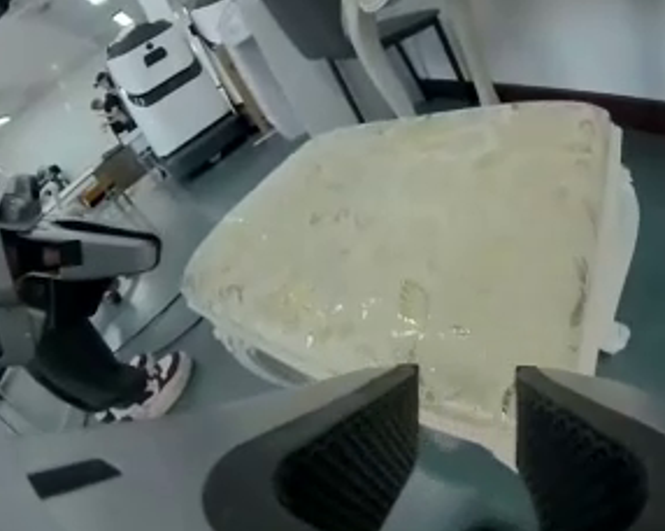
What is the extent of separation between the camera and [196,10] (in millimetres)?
2161

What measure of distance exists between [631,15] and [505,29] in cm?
42.4

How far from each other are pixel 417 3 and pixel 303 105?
584mm

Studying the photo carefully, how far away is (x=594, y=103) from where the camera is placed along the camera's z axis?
72.1 cm

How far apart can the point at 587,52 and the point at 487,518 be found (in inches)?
42.24

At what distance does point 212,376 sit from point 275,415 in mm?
1422

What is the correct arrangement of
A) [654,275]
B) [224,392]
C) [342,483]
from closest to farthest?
[342,483]
[654,275]
[224,392]

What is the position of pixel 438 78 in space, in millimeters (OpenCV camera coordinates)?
(395, -776, 1285)

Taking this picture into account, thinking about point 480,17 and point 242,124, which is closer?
point 480,17

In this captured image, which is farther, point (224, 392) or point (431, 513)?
point (224, 392)

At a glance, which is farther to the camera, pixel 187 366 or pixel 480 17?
pixel 187 366

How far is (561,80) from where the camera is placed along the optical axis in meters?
0.772

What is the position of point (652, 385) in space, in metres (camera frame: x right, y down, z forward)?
(0.443, 0.211, 0.377)

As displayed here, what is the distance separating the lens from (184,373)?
1.478m

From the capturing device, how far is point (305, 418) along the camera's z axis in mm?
91

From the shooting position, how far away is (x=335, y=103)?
4.388ft

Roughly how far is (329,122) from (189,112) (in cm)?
163.8

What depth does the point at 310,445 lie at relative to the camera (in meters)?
0.081

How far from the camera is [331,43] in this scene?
1011 mm

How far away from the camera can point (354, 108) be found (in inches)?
53.05

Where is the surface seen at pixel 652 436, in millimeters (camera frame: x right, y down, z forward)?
(61, 41, 52)

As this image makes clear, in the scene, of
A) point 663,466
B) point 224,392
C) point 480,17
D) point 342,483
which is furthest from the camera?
point 224,392

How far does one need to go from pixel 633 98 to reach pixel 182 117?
2.755m
